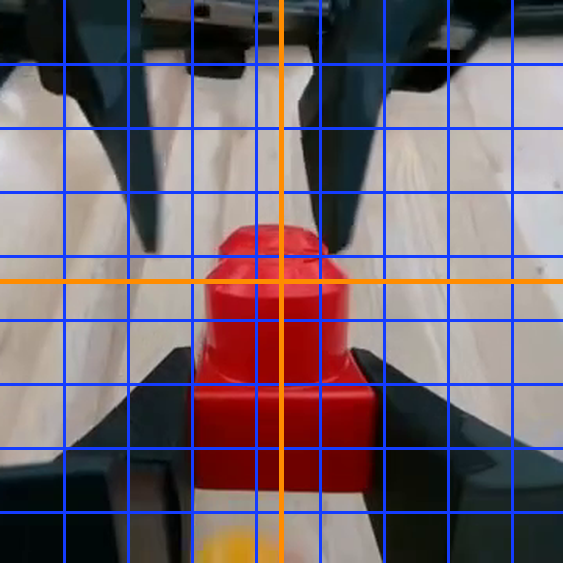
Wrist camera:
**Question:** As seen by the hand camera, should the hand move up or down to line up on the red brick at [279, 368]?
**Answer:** Up, in its own frame.

